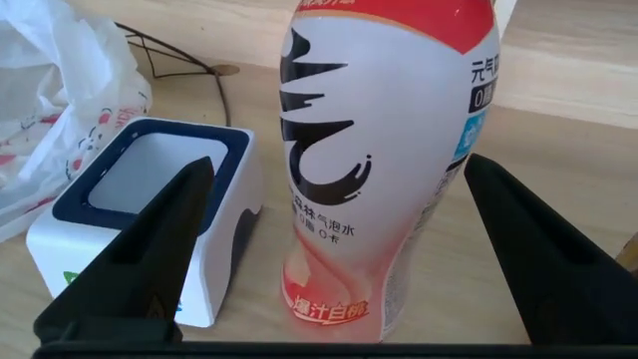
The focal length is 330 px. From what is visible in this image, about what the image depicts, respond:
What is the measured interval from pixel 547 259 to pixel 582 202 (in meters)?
0.22

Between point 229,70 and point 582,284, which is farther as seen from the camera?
point 229,70

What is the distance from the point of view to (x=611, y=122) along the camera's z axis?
33.6 centimetres

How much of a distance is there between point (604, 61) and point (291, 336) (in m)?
0.41

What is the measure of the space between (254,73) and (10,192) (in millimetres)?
280

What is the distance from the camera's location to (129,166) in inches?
6.74

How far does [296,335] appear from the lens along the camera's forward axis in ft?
0.55

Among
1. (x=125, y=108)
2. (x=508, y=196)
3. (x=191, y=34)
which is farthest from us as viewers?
(x=191, y=34)

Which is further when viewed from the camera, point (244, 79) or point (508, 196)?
point (244, 79)

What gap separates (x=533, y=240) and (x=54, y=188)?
0.888 feet

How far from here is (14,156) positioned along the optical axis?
0.27 meters

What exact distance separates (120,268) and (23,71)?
0.42 m

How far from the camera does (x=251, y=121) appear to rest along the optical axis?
32.9cm

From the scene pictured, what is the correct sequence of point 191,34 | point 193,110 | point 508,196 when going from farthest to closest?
point 191,34 → point 193,110 → point 508,196

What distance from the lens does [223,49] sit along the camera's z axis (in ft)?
1.62

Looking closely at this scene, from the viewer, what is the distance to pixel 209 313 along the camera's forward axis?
15.0cm

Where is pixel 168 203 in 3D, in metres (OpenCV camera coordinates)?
(-0.042, 0.007, 0.091)

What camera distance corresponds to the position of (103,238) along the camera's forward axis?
0.460 feet

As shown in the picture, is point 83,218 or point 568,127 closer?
point 83,218

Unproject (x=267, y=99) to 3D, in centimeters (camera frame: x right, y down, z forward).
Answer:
(-5.7, -8.9, 36.5)

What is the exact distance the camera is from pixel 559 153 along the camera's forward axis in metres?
0.29

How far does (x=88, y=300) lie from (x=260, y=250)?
0.475 ft

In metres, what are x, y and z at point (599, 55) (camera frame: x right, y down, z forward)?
(0.291, -0.127, 0.335)
